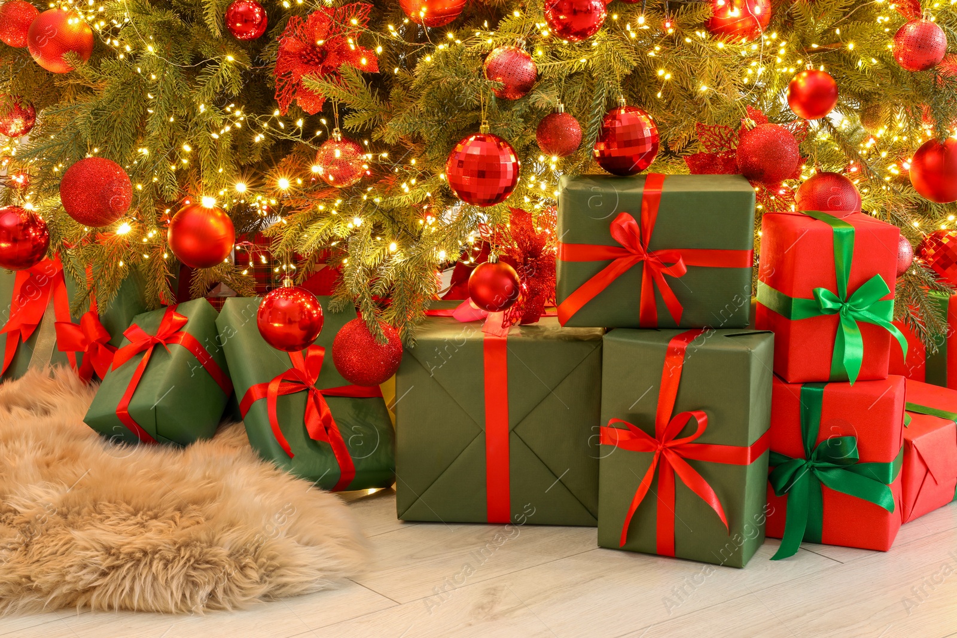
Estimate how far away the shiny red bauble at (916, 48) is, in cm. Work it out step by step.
Endpoints: (893, 45), (947, 45)
Actual size ≈ 6.3 cm
Apparent size = 947 − 893 = 54 px
Focal length ≈ 2050 px
Distance from the camera = focal length × actual size / apparent size = 2050 × 6.3 / 54 = 239.2 cm
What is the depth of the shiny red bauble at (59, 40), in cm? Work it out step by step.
Endpoints: (27, 39), (93, 39)
Actual size ≈ 8.0 cm
Apparent size = 93 − 27 = 66 px
Distance from the camera = focal length × actual size / apparent size = 2050 × 8.0 / 66 = 248.5 cm
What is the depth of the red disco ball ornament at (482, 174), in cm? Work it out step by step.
Endpoints: (481, 132), (481, 206)
Actual size ≈ 8.6 cm
Apparent size = 206 − 132 = 74 px
Distance from the camera = focal length × actual size / apparent size = 2050 × 8.6 / 74 = 238.2 cm
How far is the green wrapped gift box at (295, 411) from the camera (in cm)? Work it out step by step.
Endpoints: (260, 298), (316, 483)
Actual size ≈ 24.4 cm
Apparent size = √((316 − 260)² + (483 − 298)²) = 193 px
Distance from the camera = focal length × actual size / apparent size = 2050 × 24.4 / 193 = 259.2 cm
